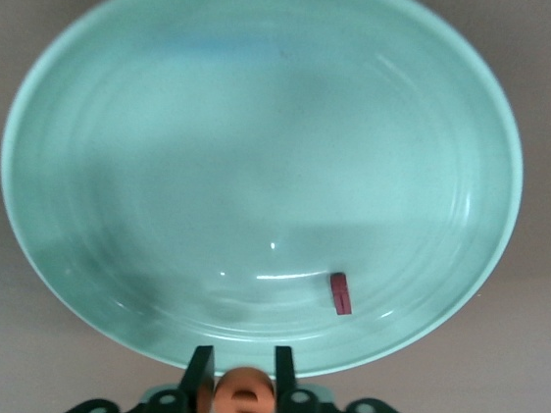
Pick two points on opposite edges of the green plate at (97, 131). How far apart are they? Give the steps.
True span ≈ 18.5 cm
Edge pixels: (1, 180), (522, 180)
Span in the image = 522 - 1 = 521 px
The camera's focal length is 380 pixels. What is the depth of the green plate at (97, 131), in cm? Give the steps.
Distance from the camera = focal length × true span / span in the image = 380 × 18.5 / 521 = 13.5 cm
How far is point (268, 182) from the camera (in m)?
0.157
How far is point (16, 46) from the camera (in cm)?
13.0
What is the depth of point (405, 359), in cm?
25.1
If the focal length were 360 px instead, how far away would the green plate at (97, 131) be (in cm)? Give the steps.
Distance from the camera = focal length × true span / span in the image = 360 × 18.5 / 521 = 12.8 cm
